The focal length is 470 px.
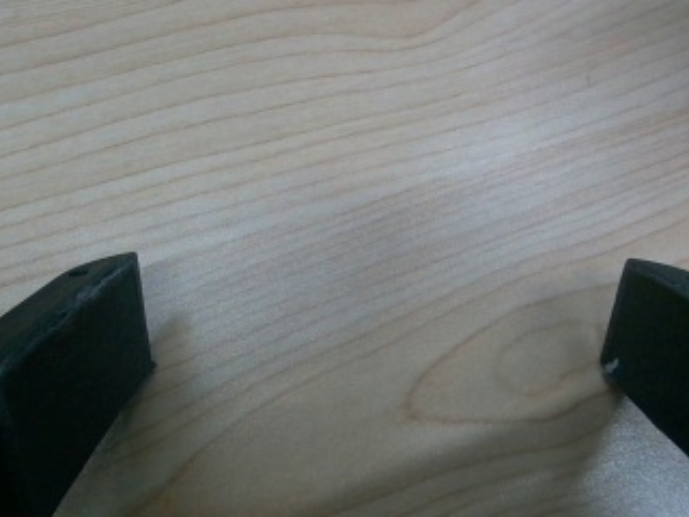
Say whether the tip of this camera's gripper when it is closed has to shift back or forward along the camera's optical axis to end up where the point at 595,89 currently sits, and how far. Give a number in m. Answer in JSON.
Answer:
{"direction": "forward", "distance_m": 0.023}

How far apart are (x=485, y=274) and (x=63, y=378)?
0.090 m

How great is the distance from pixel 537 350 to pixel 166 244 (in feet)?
0.300

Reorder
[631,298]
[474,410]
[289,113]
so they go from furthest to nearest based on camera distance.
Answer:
[289,113] > [474,410] > [631,298]

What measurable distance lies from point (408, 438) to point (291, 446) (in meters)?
0.025

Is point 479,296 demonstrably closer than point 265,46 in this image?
Yes

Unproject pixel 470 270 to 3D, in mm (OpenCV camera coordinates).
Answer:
(31, 3, 115)

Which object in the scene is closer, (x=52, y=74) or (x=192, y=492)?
(x=192, y=492)

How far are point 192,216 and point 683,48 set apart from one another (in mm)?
153

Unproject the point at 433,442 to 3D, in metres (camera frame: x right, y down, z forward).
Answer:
(0.019, 0.040, 0.101)

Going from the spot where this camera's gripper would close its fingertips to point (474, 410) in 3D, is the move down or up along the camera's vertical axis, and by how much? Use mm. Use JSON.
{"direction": "down", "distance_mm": 26}

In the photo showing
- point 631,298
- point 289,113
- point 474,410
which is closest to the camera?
point 631,298

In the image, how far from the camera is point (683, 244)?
12.1cm

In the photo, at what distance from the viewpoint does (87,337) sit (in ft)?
0.222

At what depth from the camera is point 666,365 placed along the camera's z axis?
7.8 cm

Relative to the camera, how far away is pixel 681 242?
121 millimetres

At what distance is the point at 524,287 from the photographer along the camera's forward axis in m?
0.114

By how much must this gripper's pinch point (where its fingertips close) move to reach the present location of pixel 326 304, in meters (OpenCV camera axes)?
(-0.011, 0.003, -0.004)

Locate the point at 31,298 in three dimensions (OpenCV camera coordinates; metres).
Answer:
(-0.047, 0.006, 0.068)

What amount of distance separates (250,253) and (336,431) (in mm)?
46

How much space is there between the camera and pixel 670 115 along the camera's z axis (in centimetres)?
13.5

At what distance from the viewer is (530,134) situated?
0.130 meters

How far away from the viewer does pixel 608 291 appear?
0.380ft

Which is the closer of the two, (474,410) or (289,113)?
(474,410)

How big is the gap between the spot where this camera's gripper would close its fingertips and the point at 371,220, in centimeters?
1.8

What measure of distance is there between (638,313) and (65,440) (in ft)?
0.308

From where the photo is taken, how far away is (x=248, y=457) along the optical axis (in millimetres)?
98
